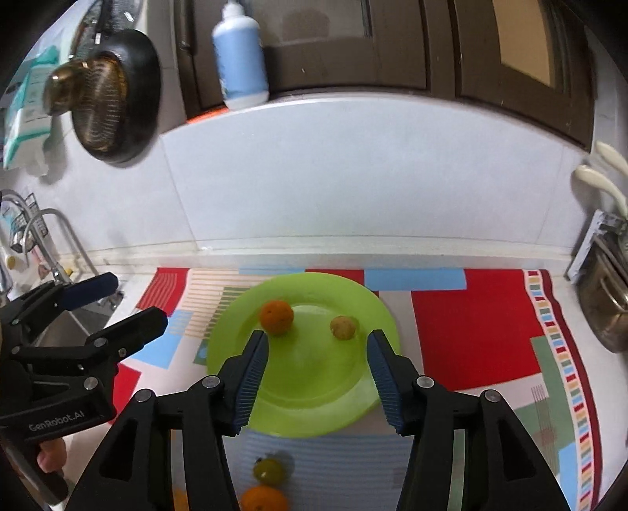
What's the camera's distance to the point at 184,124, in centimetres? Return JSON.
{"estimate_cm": 26.0}
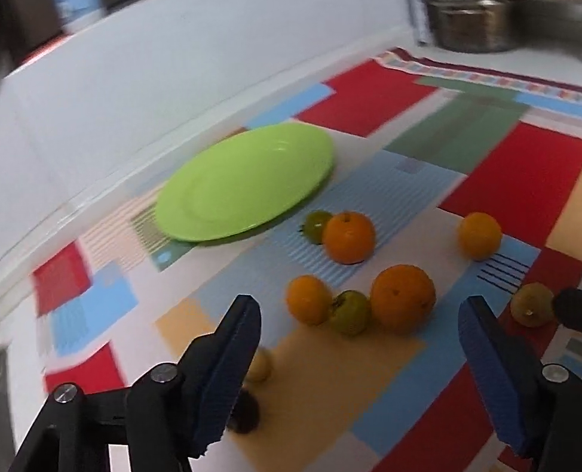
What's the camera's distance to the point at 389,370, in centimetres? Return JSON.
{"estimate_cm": 20.7}
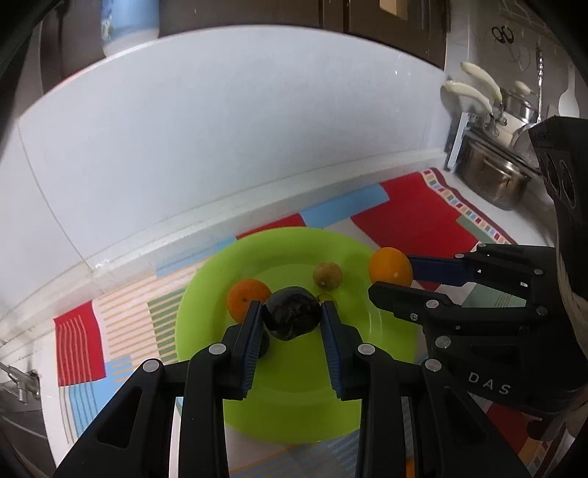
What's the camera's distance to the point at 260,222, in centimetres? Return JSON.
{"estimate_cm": 27.3}
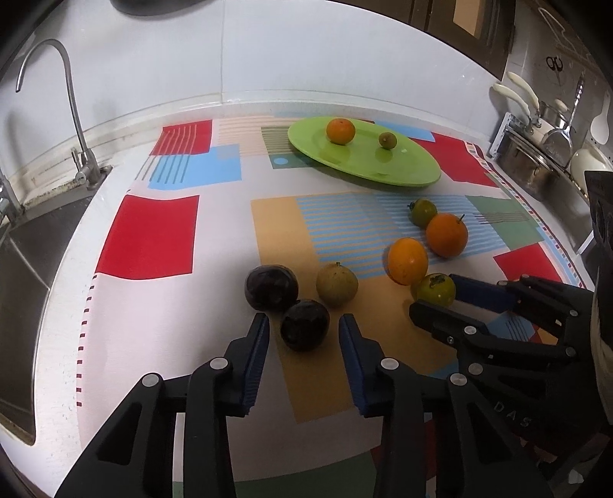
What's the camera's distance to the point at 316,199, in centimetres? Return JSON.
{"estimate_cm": 21.9}
